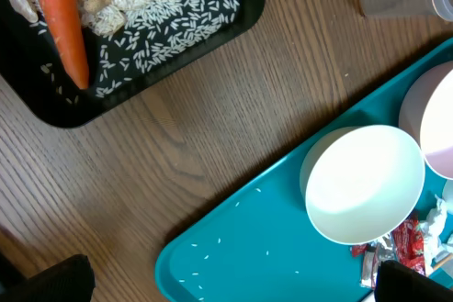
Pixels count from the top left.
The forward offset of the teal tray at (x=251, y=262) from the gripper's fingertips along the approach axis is 18 centimetres.
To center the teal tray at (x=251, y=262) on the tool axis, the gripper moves 2 centimetres right and 17 centimetres down.
